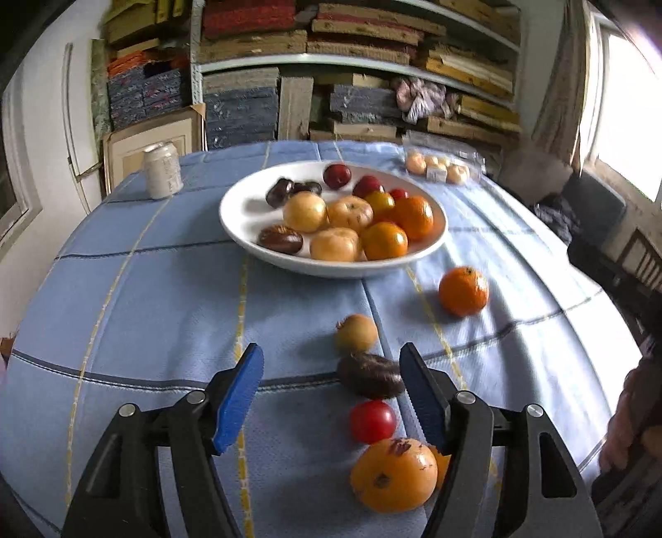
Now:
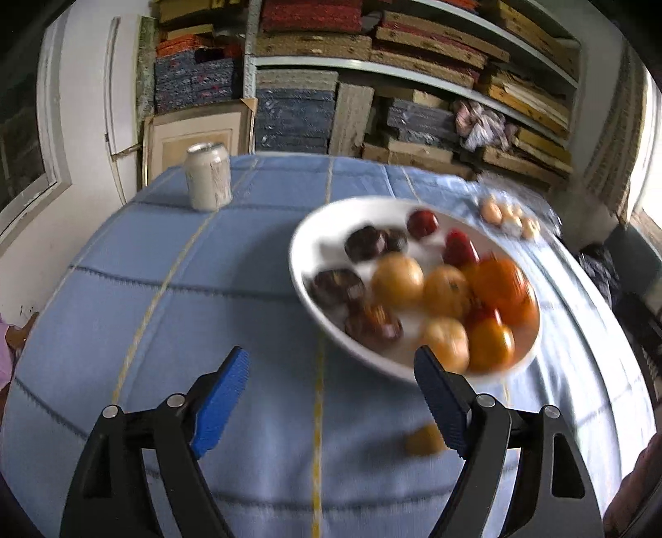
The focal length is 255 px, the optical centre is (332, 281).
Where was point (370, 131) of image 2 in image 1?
[317, 119]
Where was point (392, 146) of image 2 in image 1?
[336, 130]
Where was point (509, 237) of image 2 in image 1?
[435, 182]
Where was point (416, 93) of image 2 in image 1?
[355, 77]
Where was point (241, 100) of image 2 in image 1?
[190, 107]
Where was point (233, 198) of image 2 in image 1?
[184, 185]
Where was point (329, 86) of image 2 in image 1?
[272, 82]
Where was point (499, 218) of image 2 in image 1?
[422, 167]
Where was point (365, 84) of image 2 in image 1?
[305, 75]
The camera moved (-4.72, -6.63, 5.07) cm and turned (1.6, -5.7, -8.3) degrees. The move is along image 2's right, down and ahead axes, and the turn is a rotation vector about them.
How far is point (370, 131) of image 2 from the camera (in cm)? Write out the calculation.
Same point in image 1: (317, 119)
Lens distortion: too large to triangulate
Depth ≈ 118.6 cm
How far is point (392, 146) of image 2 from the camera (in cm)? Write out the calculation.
Same point in image 1: (336, 130)
Lens distortion: too large to triangulate
Depth ≈ 110.6 cm
